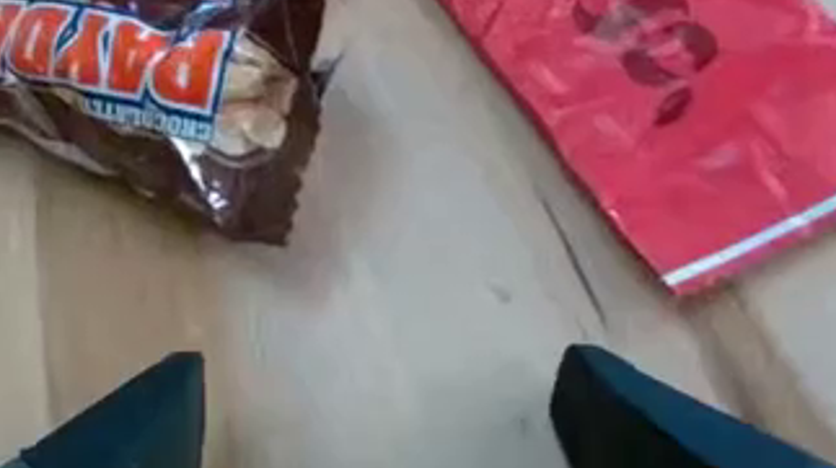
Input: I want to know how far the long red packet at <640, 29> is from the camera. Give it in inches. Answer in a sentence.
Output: The depth of the long red packet at <640, 29> is 5.2 inches.
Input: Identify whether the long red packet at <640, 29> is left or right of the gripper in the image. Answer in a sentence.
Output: Relative to my fingers, the long red packet at <640, 29> is on my right.
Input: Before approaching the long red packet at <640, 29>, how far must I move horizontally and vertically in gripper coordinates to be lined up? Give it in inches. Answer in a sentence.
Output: To line the gripper up with the long red packet at <640, 29> in its own frame, it should move 1.5 inches right and 1.6 inches up.
